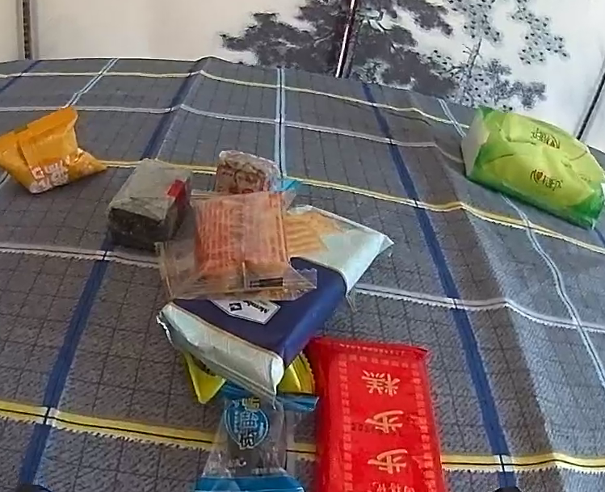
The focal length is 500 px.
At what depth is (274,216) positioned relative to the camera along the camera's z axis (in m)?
0.228

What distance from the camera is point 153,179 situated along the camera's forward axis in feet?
0.982

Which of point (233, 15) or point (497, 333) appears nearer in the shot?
point (497, 333)

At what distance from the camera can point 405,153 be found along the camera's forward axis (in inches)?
18.13

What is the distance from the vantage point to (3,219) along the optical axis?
291 mm

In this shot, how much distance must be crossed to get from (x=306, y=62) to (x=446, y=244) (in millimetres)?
499

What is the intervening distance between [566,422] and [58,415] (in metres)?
0.260

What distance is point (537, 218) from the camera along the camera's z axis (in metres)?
0.417

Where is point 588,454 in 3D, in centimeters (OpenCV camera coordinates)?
(15.9, 10.4, 22.1)

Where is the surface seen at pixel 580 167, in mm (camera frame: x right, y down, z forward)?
(268, -87, 426)

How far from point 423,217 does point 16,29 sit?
0.716 m

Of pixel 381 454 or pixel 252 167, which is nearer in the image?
pixel 381 454

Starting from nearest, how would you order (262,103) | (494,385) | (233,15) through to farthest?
(494,385) → (262,103) → (233,15)

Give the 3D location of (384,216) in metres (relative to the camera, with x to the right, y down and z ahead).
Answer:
(0.060, -0.022, 0.361)

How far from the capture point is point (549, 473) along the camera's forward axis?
20.6 cm

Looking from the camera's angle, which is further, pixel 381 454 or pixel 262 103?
pixel 262 103

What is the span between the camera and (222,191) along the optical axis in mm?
285

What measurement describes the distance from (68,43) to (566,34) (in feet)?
2.735

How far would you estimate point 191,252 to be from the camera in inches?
10.53

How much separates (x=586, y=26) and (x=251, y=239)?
0.846 meters

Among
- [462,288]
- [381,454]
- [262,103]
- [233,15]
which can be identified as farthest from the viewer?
[233,15]

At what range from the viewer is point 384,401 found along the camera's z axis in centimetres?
21.3

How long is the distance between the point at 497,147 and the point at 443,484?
1.060 ft
